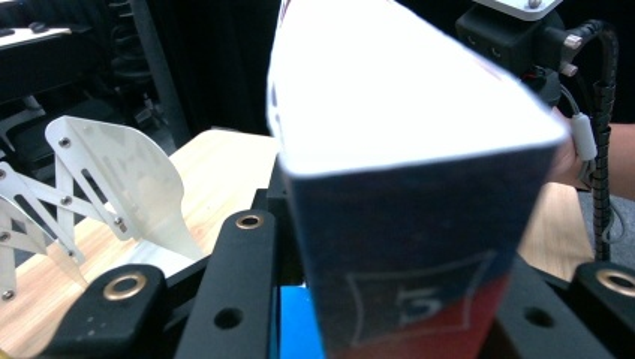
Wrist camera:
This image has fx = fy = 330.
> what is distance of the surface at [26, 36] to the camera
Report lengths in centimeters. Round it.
131 cm
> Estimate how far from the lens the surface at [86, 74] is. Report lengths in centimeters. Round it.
123 cm
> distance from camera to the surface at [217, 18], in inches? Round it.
48 in
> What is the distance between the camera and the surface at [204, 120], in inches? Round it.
58 in
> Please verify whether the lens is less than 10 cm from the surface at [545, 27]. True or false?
False
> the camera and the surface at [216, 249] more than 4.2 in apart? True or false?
False
